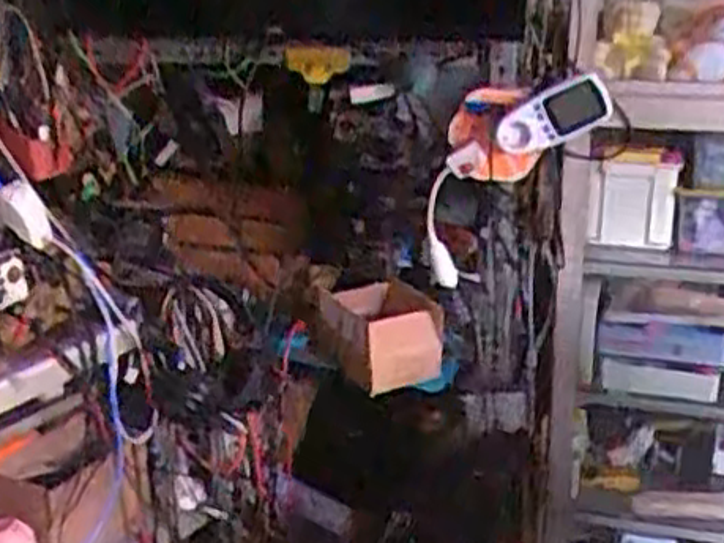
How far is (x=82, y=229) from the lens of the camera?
1529 mm

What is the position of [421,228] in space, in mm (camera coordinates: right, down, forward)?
(97, -70, 1642)

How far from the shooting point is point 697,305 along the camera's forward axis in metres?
1.729

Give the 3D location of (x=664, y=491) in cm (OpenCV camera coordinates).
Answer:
(55.1, 40.1, 185.4)

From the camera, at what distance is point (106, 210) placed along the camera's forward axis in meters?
1.575

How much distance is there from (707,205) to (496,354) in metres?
0.500

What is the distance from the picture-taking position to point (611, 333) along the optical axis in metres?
1.790

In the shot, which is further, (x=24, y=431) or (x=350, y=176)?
(x=350, y=176)

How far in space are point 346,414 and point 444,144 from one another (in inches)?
22.82

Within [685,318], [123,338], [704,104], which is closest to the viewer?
[123,338]

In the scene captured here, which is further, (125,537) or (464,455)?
(464,455)

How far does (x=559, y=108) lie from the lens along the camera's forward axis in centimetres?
138.5

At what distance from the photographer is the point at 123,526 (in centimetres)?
147.7

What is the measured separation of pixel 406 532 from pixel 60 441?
2.100 ft

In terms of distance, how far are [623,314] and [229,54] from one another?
0.811 m

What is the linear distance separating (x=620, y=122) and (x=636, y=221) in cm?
26.1

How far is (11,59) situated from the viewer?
5.359 feet

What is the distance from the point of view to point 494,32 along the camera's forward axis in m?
1.585

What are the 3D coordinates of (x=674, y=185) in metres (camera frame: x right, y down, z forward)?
(0.542, -0.149, 1.767)

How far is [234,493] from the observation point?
161.2cm

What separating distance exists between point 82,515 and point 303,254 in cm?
61.6

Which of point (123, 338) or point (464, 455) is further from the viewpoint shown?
point (464, 455)

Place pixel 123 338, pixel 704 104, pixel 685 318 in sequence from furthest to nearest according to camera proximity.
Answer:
pixel 685 318 > pixel 704 104 > pixel 123 338
